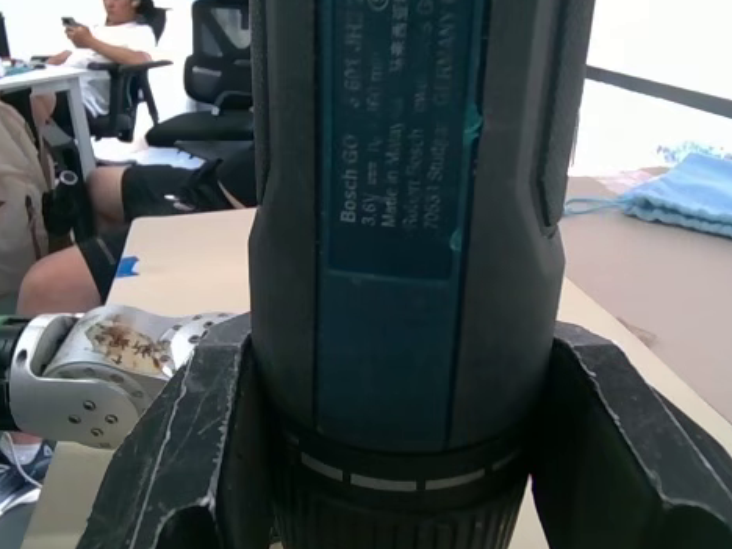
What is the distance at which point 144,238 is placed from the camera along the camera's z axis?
638 millimetres

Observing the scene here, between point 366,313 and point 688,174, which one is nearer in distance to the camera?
point 366,313

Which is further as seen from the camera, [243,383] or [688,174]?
[688,174]

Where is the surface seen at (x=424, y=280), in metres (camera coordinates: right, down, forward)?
(0.006, 0.001, 0.063)

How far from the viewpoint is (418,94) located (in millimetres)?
58

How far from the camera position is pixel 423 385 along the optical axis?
0.067 metres

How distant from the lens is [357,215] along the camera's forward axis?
62mm

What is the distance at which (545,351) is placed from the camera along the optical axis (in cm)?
7.3

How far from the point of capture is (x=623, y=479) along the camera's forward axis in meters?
0.062

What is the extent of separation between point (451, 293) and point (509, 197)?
0.44 inches

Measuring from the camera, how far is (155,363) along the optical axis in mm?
272

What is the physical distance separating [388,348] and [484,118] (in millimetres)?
25

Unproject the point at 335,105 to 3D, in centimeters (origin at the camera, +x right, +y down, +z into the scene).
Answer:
(-0.3, -1.6, 6.0)

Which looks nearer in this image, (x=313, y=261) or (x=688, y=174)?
(x=313, y=261)

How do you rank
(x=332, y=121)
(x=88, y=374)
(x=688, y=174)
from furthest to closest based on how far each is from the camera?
(x=688, y=174) > (x=88, y=374) > (x=332, y=121)

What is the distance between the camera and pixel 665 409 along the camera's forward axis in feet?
0.219

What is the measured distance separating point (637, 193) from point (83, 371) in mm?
573

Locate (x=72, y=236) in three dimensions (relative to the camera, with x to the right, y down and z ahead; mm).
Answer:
(-634, -82, 1307)

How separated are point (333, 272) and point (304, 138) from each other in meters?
0.014

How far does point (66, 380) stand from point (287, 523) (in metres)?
0.220

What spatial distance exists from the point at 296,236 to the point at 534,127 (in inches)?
1.04

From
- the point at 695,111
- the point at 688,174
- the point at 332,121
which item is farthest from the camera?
the point at 695,111

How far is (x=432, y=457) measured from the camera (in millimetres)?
71
